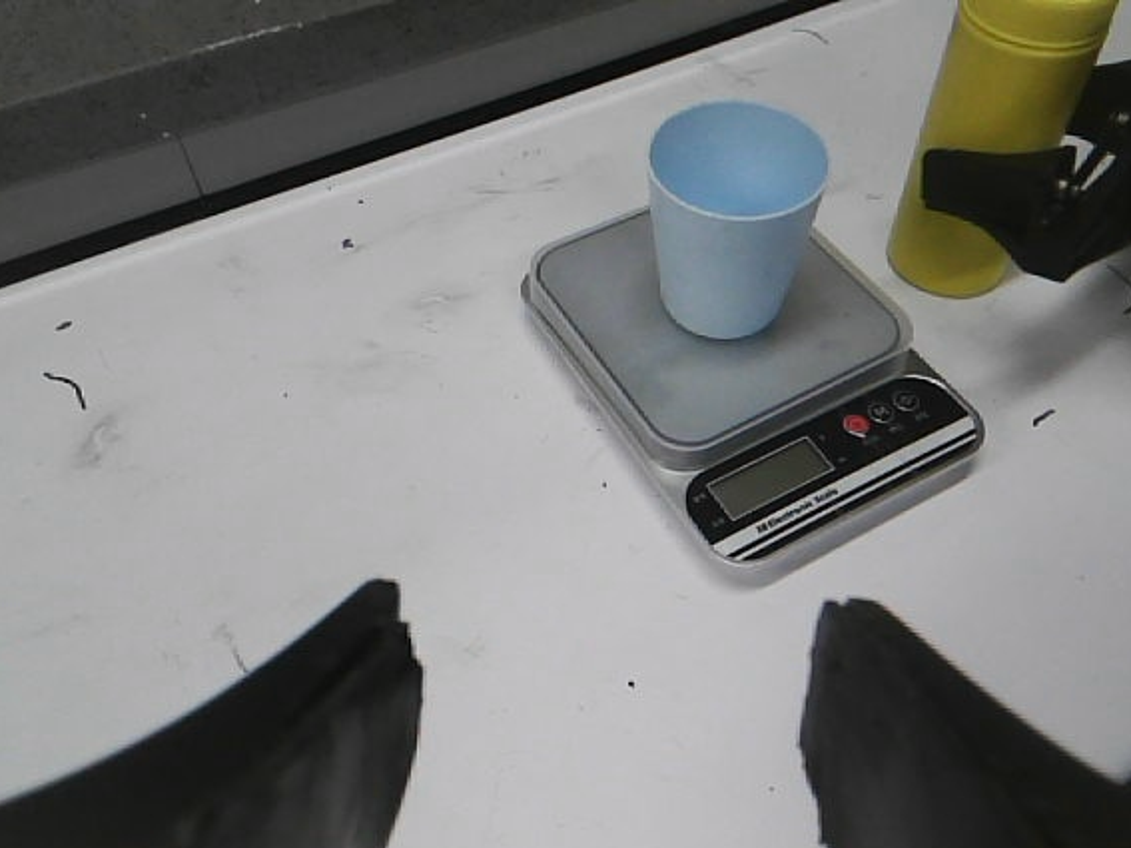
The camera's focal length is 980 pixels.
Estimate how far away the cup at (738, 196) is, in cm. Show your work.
Real span: about 10.1 cm
Endpoints: (738, 102), (738, 338)
Span in the image = 338 - 102 = 236 px
Distance = focal length * real span / span in the image = 980 * 10.1 / 236 = 41.9 cm
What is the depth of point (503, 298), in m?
0.520
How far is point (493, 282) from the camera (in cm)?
52.8
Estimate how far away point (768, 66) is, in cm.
65.4
